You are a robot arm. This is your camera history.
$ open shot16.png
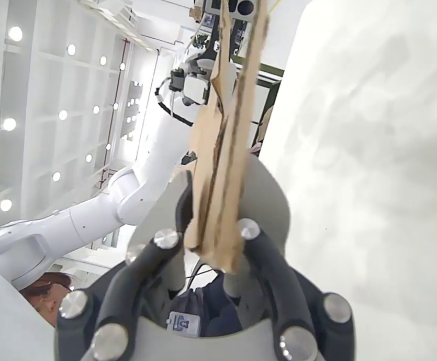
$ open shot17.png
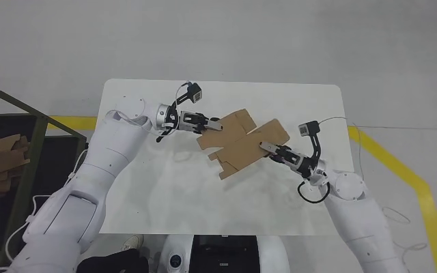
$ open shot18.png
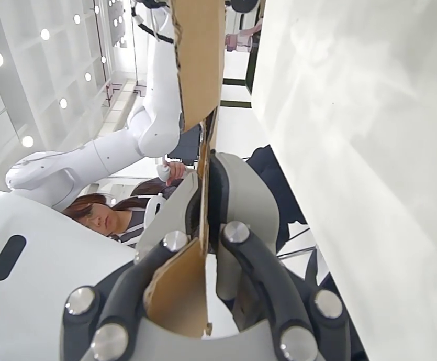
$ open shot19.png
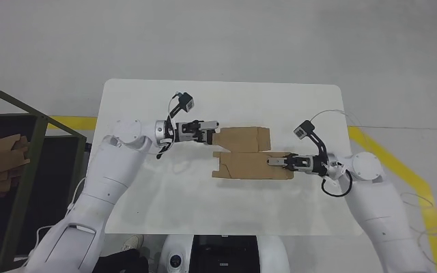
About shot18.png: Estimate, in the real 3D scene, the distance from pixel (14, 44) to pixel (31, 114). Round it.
I get 1.3 meters.
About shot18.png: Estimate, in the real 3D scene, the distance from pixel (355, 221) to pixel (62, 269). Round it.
approx 0.4 meters
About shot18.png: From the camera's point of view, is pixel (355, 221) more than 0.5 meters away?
nope
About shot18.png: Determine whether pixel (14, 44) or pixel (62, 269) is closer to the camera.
The closer one is pixel (62, 269).
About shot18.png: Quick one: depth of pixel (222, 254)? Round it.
Estimated at 0.1 meters.
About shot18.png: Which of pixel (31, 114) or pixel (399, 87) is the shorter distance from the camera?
Pixel (399, 87), it seems.
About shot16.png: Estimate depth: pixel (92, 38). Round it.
5.6 meters or so.
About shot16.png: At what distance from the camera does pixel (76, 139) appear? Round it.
That's 6.1 meters.
